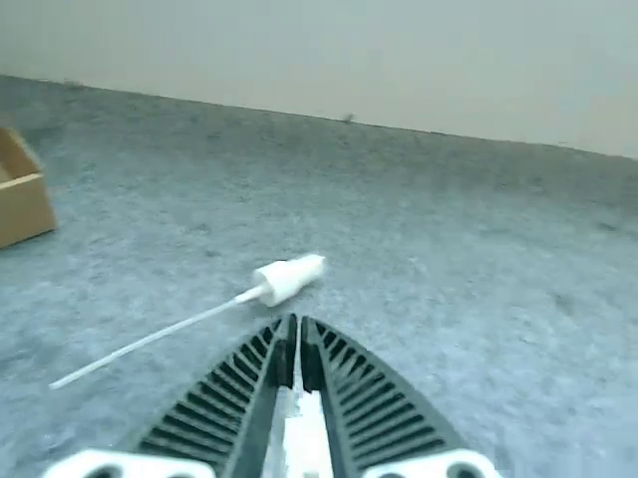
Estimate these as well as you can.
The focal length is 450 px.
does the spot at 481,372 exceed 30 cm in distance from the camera nope
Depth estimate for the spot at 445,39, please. Maybe 15.3 in.
